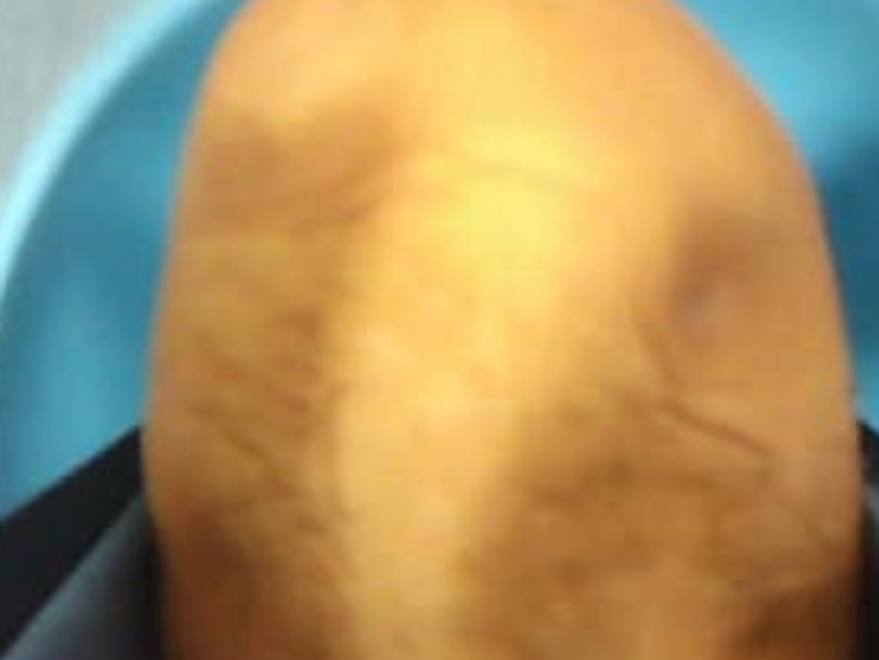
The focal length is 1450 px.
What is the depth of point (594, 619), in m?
0.087
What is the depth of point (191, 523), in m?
0.098
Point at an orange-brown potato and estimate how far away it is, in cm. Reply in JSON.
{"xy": [507, 455], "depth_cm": 8.7}
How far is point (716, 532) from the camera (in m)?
0.091
